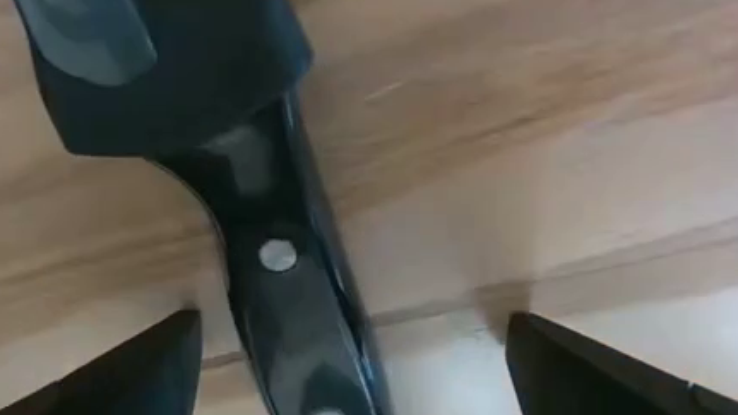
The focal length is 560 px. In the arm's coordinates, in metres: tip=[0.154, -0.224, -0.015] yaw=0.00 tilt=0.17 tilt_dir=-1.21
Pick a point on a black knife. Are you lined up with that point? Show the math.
Black knife: pixel (302, 354)
Spot straight below the gripper: (364, 337)
Error right in the image ≈ -0.012 m
Error up in the image ≈ 0.000 m
Image right, in the arm's axes = (cos(yaw), sin(yaw)) = (cos(0.00), sin(0.00)) = (1.000, 0.000)
Image up, in the arm's axes = (-sin(yaw), cos(yaw)) = (0.000, 1.000)
Move = error right * image right + error up * image up = -0.012 * (1.000, 0.000) + 0.000 * (0.000, 1.000) = (-0.012, 0.000) m
New position = tip + move = (0.154, -0.224) + (-0.012, 0.000) = (0.142, -0.224) m
Distance to move = sqrt((-0.012)^2 + 0.000^2) = 0.012 m
Lined up (within 0.02 m)? 0.012 < 0.02, so yes
